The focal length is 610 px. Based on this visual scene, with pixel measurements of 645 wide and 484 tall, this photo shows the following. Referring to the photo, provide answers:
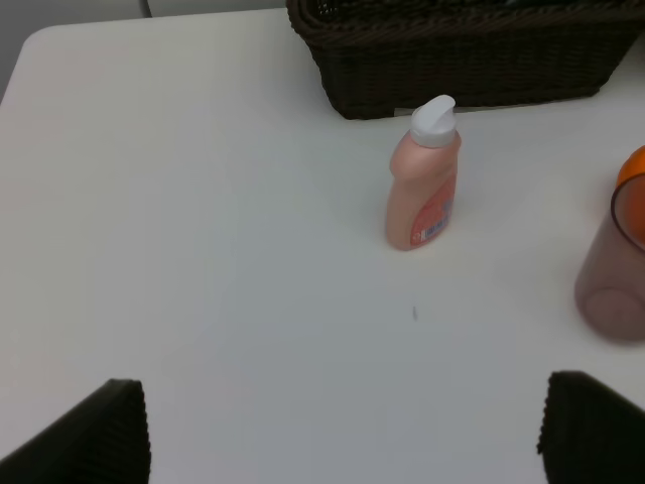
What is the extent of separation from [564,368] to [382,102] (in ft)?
0.89

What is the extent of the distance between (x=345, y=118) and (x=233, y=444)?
314mm

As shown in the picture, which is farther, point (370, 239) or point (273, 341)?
point (370, 239)

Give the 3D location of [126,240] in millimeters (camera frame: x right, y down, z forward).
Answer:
(-159, 2, 504)

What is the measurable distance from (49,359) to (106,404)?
377 millimetres

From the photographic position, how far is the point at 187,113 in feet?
1.96

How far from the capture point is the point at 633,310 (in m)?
0.38

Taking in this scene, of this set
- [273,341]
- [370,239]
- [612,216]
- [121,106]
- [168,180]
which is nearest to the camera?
[612,216]

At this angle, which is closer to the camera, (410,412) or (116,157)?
(410,412)

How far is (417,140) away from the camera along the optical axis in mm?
405

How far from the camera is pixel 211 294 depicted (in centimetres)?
46.5

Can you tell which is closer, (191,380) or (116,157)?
(191,380)

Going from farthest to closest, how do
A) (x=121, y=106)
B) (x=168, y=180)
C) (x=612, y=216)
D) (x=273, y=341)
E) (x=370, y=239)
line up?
(x=121, y=106) > (x=168, y=180) > (x=370, y=239) > (x=273, y=341) > (x=612, y=216)

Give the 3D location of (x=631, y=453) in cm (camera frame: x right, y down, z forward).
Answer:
(4.9, 3.4, 9.7)

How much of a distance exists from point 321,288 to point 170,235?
0.450ft

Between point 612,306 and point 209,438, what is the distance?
0.27 metres

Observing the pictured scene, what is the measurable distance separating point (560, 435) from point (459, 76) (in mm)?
450

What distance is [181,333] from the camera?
447 millimetres

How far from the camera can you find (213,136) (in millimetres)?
574

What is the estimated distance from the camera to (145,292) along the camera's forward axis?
47.0 cm

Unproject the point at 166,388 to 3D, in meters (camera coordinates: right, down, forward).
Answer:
(-0.105, 0.102, 0.421)

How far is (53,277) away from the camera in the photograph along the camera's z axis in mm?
486

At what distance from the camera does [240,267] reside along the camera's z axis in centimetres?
47.9
